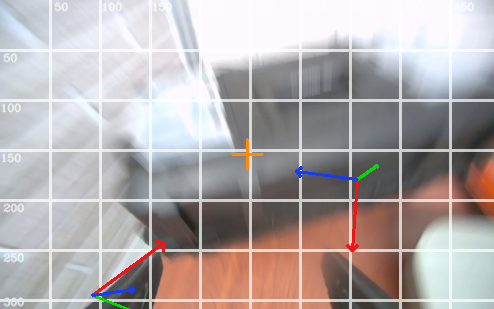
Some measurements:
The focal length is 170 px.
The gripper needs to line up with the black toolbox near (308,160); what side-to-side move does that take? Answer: right: 5.7 cm
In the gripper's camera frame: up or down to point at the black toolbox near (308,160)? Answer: up
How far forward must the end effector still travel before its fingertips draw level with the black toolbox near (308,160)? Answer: 7.2 cm
